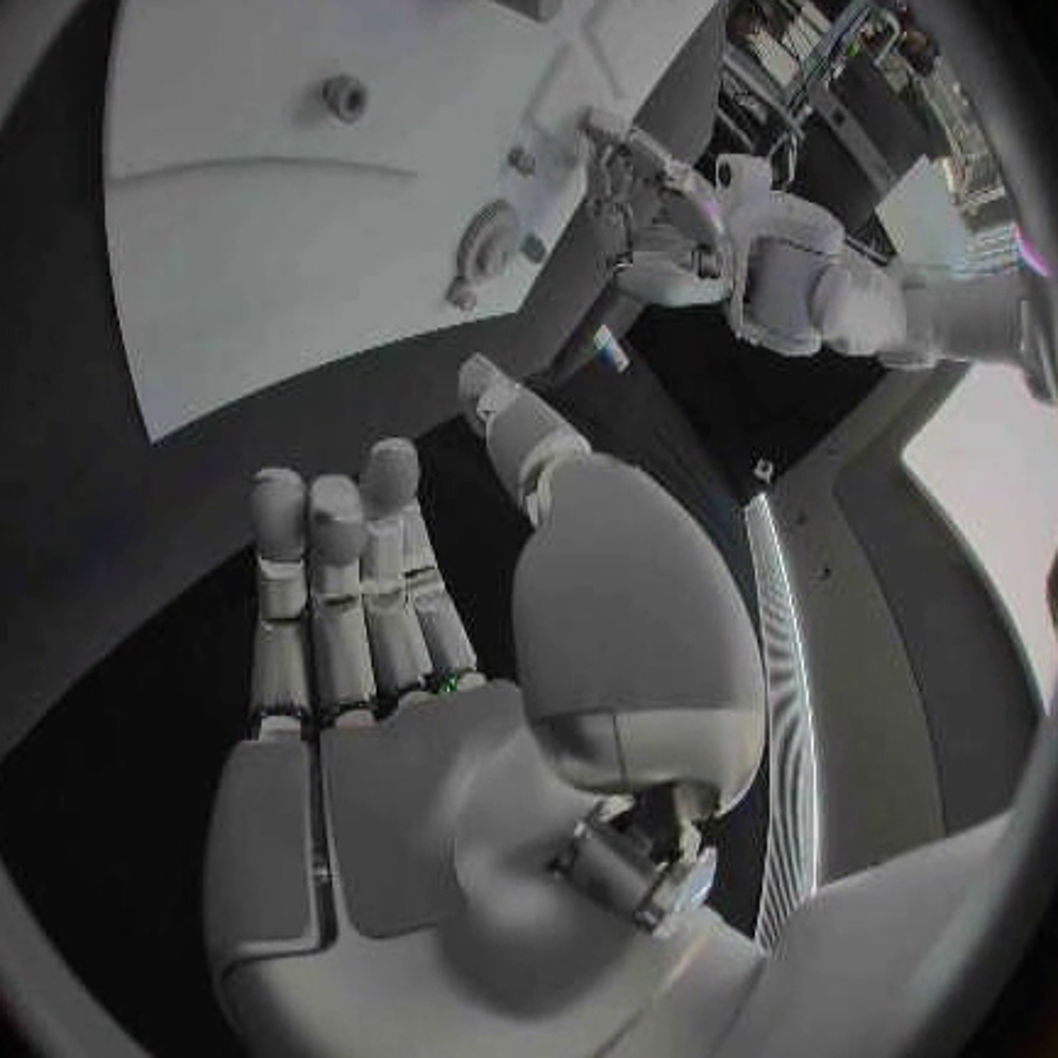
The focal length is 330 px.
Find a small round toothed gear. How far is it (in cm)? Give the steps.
Position in the image: (494, 233)
Edge pixels: (463, 276), (514, 211)
Apparent size = √((514 − 463)² + (276 − 211)²) = 83 px
Physical size ≈ 5.8 cm
Distance from the camera = focal length × physical size ÷ apparent size = 330 × 5.8 ÷ 83 = 23.1 cm
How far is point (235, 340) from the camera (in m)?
0.130
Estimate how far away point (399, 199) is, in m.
0.149
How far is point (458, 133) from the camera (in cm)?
13.9
